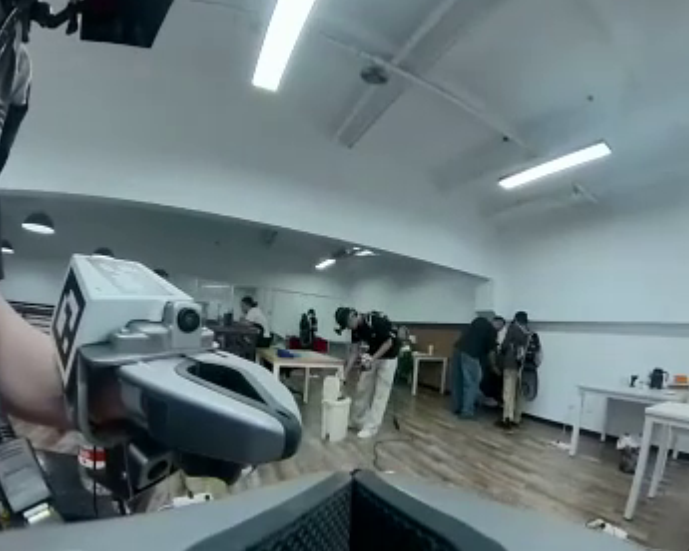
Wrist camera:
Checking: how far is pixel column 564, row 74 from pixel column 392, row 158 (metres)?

2.17

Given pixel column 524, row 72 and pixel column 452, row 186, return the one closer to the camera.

pixel column 524, row 72

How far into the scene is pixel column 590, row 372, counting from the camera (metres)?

3.19

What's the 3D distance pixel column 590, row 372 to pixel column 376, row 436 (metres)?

3.02

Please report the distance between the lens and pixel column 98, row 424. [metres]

0.14

